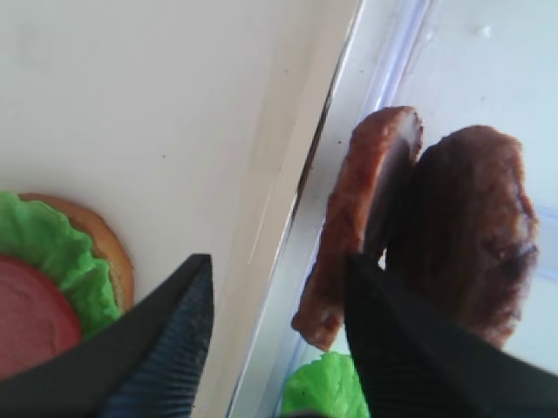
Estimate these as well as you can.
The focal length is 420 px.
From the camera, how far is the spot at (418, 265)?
0.140 meters.
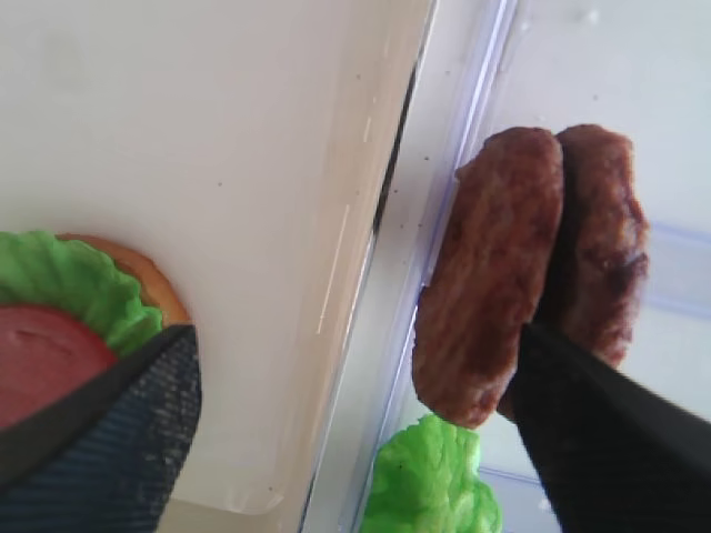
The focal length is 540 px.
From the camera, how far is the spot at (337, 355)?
0.233 meters.
